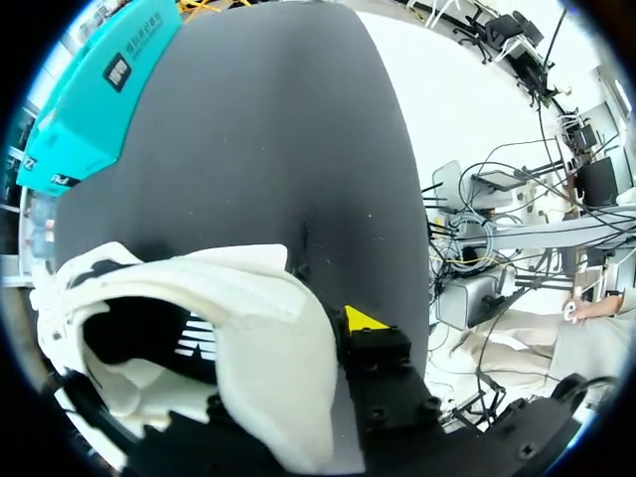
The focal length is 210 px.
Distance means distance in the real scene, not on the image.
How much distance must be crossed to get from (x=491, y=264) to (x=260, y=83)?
1.137 metres

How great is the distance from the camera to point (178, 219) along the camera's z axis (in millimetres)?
190

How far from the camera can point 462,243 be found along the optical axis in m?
0.868

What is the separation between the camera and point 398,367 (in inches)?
2.50

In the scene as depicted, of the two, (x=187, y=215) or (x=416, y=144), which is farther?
(x=416, y=144)

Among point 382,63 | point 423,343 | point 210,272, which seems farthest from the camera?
point 382,63

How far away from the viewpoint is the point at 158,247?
0.605 feet

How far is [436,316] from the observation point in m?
0.897

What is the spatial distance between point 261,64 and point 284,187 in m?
0.198

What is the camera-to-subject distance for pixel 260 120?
20.8cm

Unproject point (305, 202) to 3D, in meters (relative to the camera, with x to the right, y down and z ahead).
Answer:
(-0.017, -0.032, 0.209)

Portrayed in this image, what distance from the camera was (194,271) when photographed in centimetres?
6.8

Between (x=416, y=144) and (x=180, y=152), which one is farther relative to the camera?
(x=416, y=144)

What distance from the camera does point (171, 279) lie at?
0.206ft

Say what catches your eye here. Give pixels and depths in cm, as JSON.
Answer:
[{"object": "shoe", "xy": [249, 329], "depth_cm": 6.1}]

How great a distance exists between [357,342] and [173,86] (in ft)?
1.244

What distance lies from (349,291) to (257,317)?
0.510 feet

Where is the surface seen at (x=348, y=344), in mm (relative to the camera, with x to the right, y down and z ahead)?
(11, 46, 78)
